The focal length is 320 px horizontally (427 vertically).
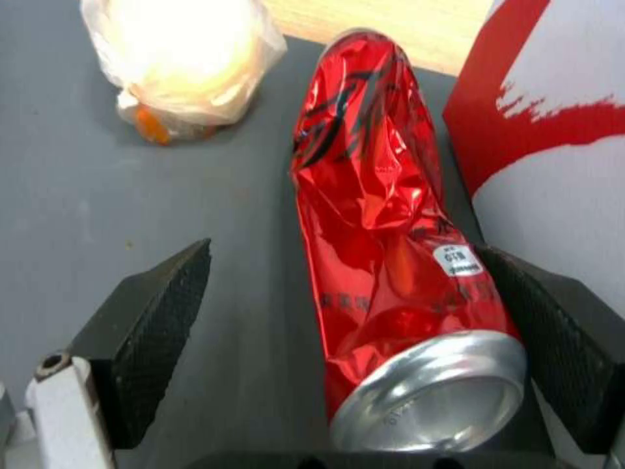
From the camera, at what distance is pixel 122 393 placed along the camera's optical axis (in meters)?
0.07

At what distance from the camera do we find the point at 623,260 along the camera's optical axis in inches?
3.44

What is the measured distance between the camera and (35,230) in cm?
13.3

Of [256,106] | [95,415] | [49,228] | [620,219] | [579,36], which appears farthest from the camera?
[256,106]

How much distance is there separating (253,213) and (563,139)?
0.13 metres

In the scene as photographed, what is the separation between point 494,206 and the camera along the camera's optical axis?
155mm

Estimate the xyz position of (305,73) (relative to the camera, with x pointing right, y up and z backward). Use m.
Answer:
(-0.005, 0.093, -0.237)

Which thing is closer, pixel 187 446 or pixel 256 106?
pixel 187 446

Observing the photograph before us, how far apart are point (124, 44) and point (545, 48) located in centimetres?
18.9

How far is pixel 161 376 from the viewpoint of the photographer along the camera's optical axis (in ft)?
0.28

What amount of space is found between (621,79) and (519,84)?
2.04 inches

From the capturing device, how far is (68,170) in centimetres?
15.2

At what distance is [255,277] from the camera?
0.14 metres

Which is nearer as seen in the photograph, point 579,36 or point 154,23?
point 579,36

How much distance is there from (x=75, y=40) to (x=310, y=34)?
17.2 cm

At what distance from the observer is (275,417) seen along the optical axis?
0.368 feet

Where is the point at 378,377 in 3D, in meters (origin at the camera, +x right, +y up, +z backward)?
(0.016, -0.026, -0.078)

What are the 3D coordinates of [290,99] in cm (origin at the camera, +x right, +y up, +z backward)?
(-1.5, 7.0, -21.5)

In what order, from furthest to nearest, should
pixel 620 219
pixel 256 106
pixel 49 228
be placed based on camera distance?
pixel 256 106, pixel 49 228, pixel 620 219

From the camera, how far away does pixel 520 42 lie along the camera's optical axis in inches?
5.62

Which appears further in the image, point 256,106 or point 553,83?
point 256,106

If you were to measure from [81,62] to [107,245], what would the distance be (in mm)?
120

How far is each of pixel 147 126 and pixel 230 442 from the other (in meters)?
0.12
